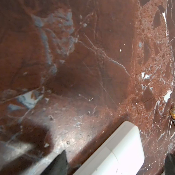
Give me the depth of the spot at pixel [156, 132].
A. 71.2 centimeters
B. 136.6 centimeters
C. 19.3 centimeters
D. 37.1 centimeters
C.
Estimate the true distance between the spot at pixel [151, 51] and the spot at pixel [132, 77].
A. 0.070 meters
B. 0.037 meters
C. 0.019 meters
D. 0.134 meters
B.
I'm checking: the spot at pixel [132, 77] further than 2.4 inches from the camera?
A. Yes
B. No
A.
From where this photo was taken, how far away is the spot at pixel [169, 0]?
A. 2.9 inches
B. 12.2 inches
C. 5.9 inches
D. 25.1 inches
C.
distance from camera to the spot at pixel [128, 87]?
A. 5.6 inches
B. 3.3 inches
A.
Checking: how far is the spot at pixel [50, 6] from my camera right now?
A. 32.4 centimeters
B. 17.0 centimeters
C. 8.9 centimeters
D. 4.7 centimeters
C.
